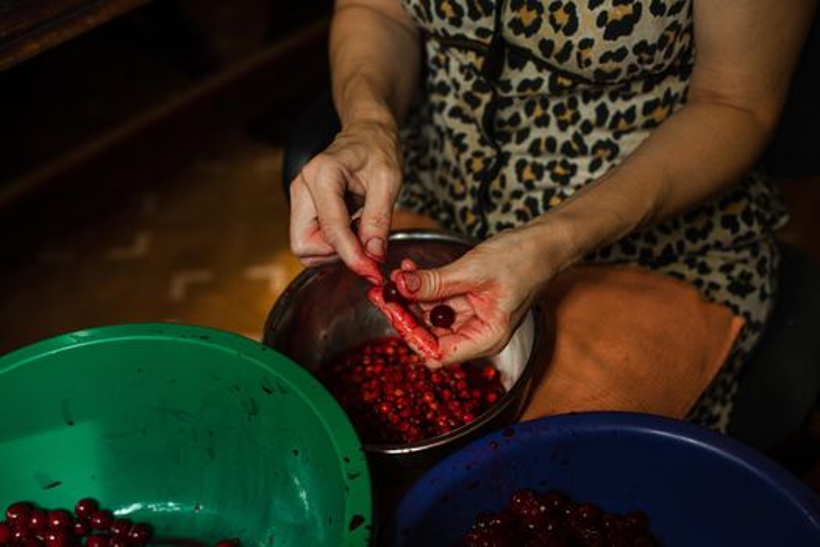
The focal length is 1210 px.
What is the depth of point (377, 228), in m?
0.953
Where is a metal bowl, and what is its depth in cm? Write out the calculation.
Location: (355, 321)
Opposite edges: (286, 289), (527, 396)
Size in pixels = sqrt((527 - 286)^2 + (396 - 289)^2) = 264 px
Physical size: about 22.7 cm
Distance from the camera = focal length * physical size / size in pixels = 1210 * 22.7 / 264 = 104.0 cm
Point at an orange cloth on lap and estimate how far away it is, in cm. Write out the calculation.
Location: (630, 343)
Opposite edges: (547, 350), (739, 330)
Size in pixels = sqrt((739 - 547)^2 + (350 - 330)^2) = 193 px
Physical size: about 16.7 cm
Distance from the camera = focal length * physical size / size in pixels = 1210 * 16.7 / 193 = 104.7 cm
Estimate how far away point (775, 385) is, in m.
1.102
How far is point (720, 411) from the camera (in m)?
1.116
